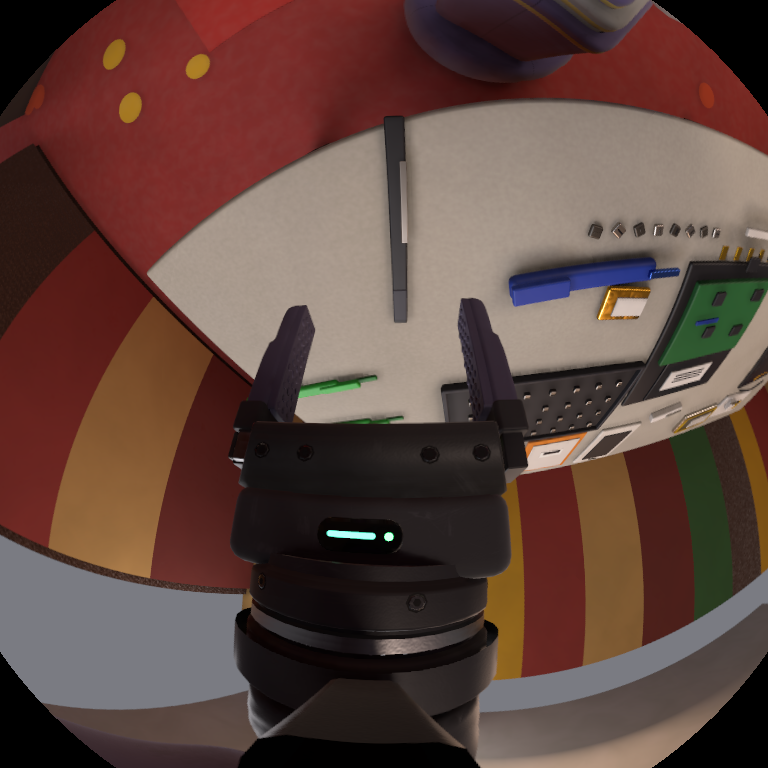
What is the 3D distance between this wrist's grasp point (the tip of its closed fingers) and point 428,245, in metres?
0.132

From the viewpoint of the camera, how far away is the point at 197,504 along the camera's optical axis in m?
1.127

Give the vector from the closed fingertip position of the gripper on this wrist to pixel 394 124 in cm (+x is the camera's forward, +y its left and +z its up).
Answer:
(0.5, -0.7, 14.0)

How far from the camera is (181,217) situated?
784 mm

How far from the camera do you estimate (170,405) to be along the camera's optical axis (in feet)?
3.630

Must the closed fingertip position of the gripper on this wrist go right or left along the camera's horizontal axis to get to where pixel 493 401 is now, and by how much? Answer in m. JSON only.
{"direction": "right", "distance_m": 0.035}

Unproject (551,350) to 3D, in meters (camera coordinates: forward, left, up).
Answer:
(0.318, -0.216, 0.043)

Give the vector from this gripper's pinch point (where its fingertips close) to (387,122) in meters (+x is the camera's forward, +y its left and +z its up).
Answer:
(0.004, -0.003, 0.141)

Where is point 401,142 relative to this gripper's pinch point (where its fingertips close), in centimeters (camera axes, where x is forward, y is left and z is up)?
(1.6, -1.2, 13.2)

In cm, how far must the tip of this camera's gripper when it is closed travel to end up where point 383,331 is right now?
18.5

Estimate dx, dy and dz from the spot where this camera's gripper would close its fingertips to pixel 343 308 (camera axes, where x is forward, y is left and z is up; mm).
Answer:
(156, 42, 46)

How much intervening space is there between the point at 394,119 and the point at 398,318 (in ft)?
0.619

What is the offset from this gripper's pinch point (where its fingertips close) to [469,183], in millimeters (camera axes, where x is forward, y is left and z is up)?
(43, -65, 119)

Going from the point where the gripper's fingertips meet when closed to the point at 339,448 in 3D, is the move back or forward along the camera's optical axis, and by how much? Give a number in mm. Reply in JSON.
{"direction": "back", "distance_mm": 57}

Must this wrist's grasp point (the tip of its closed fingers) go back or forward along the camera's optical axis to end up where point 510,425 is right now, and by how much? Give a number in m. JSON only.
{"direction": "back", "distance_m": 0.049}

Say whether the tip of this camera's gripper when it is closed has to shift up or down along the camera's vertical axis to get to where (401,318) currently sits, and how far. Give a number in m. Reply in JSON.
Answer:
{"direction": "up", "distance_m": 0.034}

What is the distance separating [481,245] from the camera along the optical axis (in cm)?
21.4

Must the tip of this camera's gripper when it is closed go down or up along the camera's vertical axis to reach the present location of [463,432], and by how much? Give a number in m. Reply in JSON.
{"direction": "down", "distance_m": 0.045}
